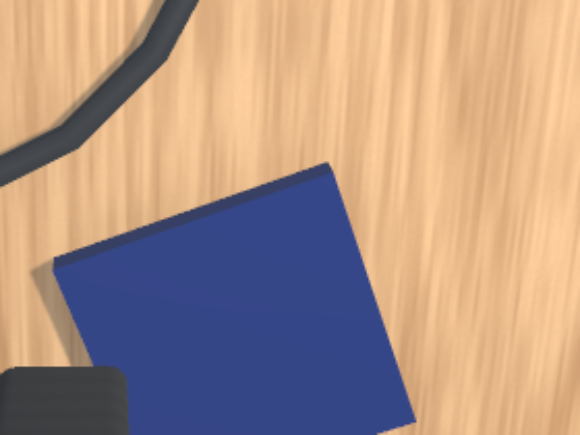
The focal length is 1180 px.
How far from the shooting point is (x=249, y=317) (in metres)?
0.220

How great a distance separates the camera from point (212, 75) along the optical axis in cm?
21.0

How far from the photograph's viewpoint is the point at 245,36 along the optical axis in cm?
20.8

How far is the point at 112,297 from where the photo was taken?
8.48 inches

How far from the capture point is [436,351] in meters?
0.234

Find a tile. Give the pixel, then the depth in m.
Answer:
(239, 334), 0.221 m

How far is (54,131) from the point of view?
0.675ft

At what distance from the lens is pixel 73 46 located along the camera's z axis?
0.205 meters
